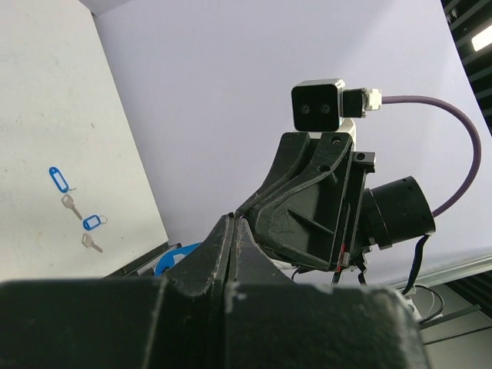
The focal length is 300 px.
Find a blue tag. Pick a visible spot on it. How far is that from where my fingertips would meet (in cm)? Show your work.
Where the fingertips would meet: pixel (234, 222), depth ≈ 14.9 cm
Blue tag: pixel (58, 178), depth ≈ 52.0 cm
Ahead = object depth − fingertip depth = 52.0 − 14.9 = 37.1 cm
Right of the fingertips ≈ -31.7 cm
Down from the fingertips ≈ -3.3 cm
Total distance = √(ahead² + right² + down²) = √(37.1² + (-31.7)² + (-3.3)²) = 48.9 cm
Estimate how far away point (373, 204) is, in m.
0.293
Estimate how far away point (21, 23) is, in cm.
55.6
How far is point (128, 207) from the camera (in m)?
0.712
